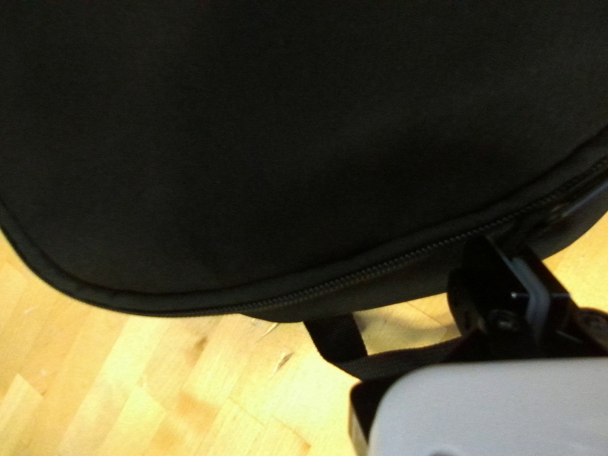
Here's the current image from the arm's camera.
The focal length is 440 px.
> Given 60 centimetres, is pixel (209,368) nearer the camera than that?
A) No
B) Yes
B
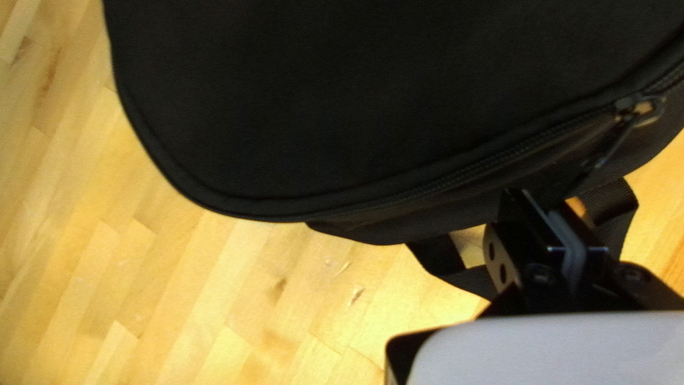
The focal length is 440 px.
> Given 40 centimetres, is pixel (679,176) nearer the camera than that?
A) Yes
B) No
A
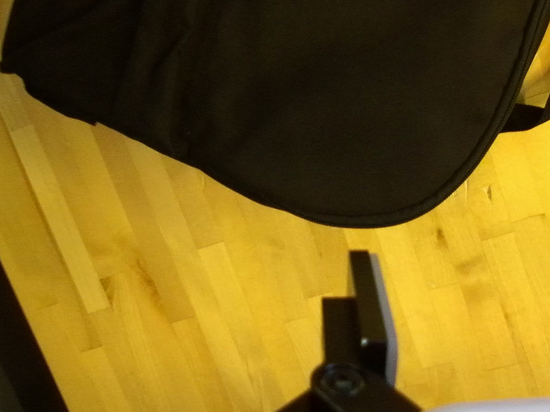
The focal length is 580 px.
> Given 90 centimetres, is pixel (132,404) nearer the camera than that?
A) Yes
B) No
A
